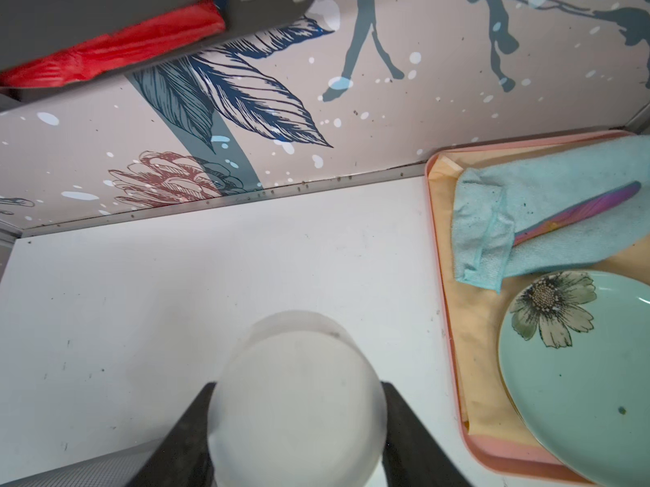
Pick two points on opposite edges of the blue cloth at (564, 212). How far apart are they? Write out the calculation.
True size ~ 14.1 cm
Opposite edges: (553, 154), (576, 267)
Size in the image = sqrt((576 - 553)**2 + (267 - 154)**2) = 115 px
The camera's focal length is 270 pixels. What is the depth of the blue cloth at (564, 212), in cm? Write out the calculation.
Depth = focal length * true size / size in the image = 270 * 14.1 / 115 = 33.1 cm
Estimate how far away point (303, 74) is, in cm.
33.3
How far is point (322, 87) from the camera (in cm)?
34.8
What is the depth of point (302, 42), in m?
0.300
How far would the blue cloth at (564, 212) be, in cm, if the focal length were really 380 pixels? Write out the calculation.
Depth = focal length * true size / size in the image = 380 * 14.1 / 115 = 46.6 cm
